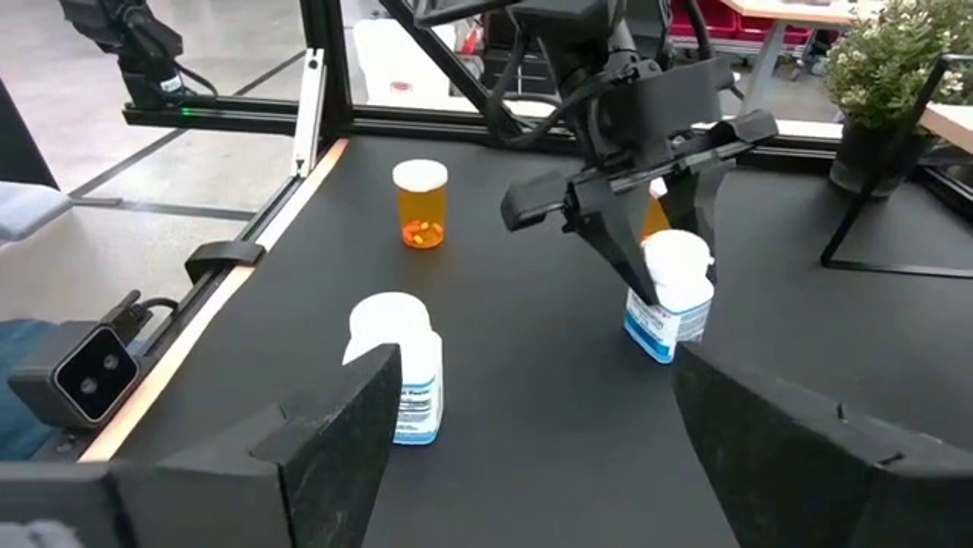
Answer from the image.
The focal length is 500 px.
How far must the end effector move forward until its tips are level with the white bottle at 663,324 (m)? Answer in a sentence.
The axial distance from the jaws to the white bottle at 663,324 is 0.191 m.
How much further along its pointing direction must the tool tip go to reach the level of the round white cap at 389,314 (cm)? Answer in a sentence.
For the fingertips to be even with the round white cap at 389,314, the arm must advance 13.2 cm.
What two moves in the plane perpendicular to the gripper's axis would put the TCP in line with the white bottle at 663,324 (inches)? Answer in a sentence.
The in-plane displacement from the gripper axis to the white bottle at 663,324 amounts to 4.0 in to the right and 3.3 in down.
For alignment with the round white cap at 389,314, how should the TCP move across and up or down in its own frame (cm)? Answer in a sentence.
To line the gripper up with the round white cap at 389,314 in its own frame, it should move 6.1 cm to the left and 5.0 cm down.
